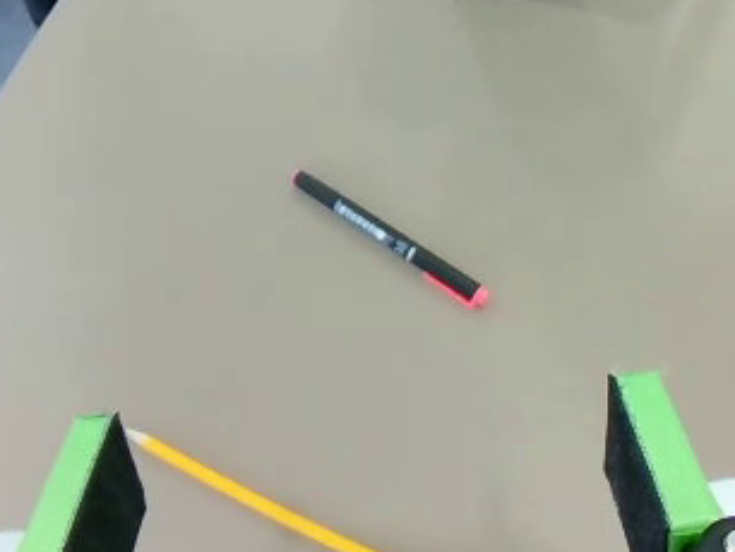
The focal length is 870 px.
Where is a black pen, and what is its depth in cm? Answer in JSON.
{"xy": [440, 274], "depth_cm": 47.8}
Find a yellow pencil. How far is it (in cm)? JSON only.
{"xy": [339, 546], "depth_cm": 42.3}
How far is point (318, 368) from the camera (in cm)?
47.2
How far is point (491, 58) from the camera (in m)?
0.54
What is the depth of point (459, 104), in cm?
53.0
